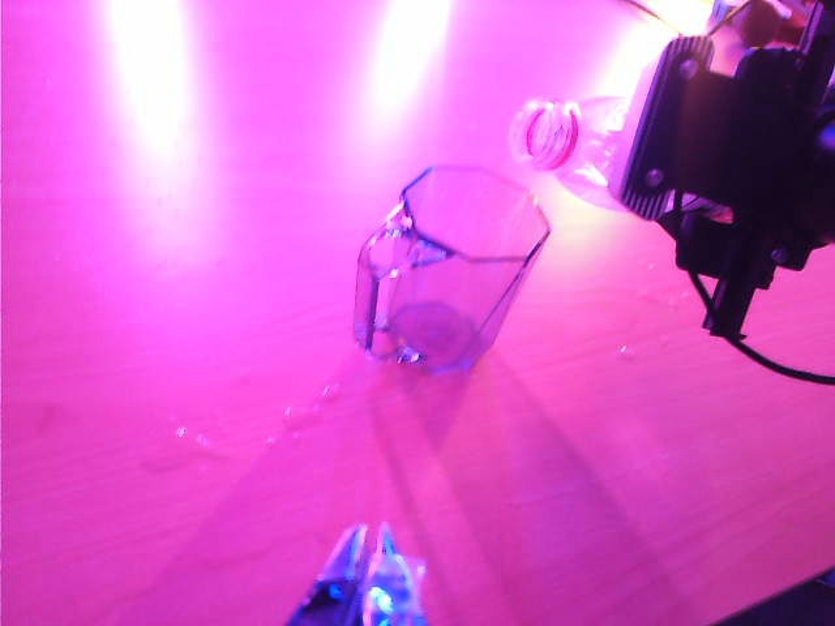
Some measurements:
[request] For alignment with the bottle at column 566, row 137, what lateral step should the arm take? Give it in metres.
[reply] 0.077 metres to the right
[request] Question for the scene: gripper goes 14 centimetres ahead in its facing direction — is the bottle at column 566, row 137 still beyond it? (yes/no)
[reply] Yes
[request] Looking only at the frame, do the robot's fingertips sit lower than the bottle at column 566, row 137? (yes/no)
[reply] Yes
